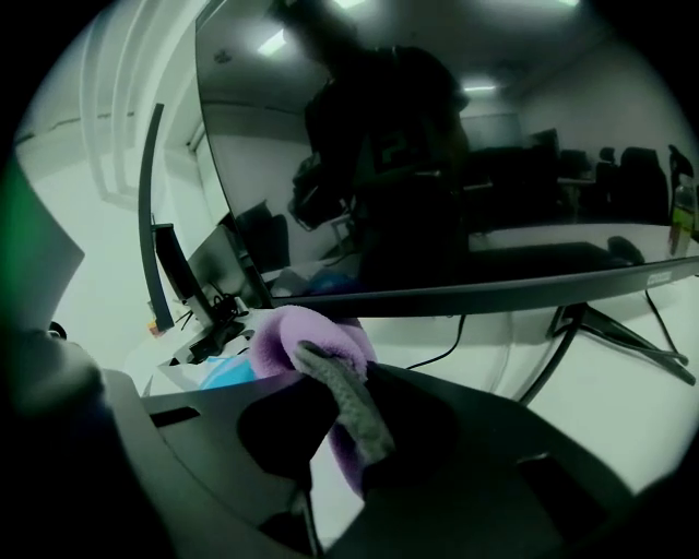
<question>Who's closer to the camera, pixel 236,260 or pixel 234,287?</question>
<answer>Pixel 236,260.</answer>
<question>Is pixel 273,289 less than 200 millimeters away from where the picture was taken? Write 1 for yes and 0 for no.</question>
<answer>1</answer>
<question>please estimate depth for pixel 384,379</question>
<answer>Around 83 millimeters.</answer>
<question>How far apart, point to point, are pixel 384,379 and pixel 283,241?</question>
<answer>Around 107 millimeters.</answer>
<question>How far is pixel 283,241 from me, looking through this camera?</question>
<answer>Around 107 millimeters.</answer>
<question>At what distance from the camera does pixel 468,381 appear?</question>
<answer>Around 139 millimeters.</answer>
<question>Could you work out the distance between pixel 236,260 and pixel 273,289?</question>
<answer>Around 347 millimeters.</answer>
